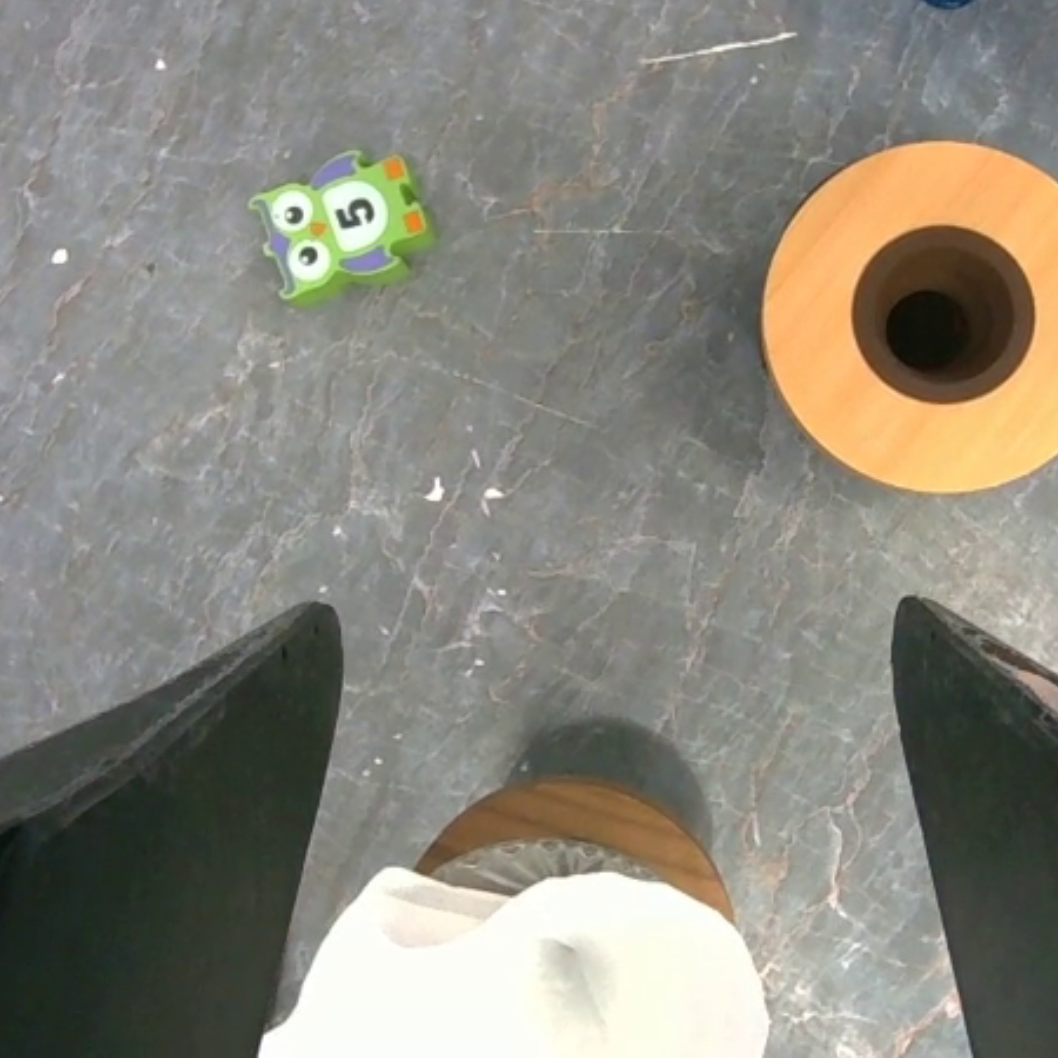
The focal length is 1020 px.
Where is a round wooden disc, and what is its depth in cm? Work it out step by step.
Position in the image: (943, 436)
Edge pixels: (941, 144), (941, 490)
Size in the image = 490 - 144 = 346 px
True size: about 11.7 cm
Depth = focal length * true size / size in the image = 1020 * 11.7 / 346 = 34.5 cm
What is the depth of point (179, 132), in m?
0.455
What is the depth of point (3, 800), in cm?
8.0
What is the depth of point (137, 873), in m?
0.086
